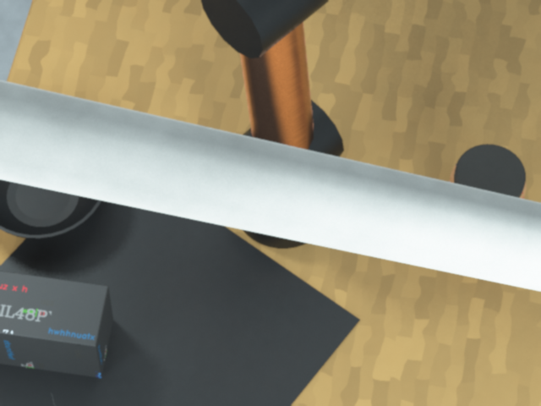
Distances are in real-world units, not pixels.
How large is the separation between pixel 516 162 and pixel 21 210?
0.486 m

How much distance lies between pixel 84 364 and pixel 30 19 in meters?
0.414

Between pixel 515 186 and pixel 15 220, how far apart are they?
19.18 inches

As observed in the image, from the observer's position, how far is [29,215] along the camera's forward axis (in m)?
1.679

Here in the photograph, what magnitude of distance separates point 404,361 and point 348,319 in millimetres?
68

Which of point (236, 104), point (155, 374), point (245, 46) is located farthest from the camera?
point (236, 104)

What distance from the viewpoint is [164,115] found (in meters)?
1.742

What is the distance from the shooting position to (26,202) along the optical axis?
66.35 inches

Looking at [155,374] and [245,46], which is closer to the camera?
[245,46]

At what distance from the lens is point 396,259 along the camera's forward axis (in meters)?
0.914

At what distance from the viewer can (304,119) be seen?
5.012 feet

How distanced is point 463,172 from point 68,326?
0.392m

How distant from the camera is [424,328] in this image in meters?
1.635

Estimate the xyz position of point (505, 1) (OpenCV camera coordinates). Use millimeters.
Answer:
(250, -215, 1818)

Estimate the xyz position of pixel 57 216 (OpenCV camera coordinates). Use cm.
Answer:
(-21.0, 1.3, 167.9)

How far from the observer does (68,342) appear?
1538 mm

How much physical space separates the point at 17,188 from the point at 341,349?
1.188 ft

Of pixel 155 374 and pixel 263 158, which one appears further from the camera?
pixel 155 374

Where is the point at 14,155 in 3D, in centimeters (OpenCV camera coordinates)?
(-12.4, -2.3, 82.7)

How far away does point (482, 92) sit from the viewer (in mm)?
1763

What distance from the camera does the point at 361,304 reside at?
5.398ft

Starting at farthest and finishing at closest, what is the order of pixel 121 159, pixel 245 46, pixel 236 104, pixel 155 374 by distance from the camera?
1. pixel 236 104
2. pixel 155 374
3. pixel 245 46
4. pixel 121 159

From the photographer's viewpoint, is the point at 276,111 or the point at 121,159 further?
the point at 276,111
